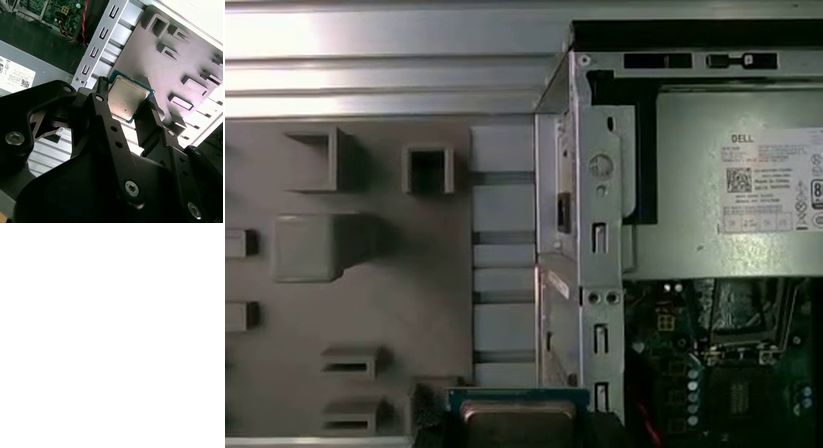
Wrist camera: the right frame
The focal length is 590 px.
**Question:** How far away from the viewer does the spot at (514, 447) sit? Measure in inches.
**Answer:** 5.9 in, roughly.

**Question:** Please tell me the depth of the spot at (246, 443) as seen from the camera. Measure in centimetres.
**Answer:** The camera is 38.4 cm from the spot at (246, 443).

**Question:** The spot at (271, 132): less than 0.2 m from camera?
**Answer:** No.

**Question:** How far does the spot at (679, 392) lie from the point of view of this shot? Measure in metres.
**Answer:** It's roughly 0.384 m from the lens.

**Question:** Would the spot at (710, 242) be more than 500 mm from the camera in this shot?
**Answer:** No.

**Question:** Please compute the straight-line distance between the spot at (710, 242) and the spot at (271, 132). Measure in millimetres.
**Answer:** About 285 mm, straight-line.

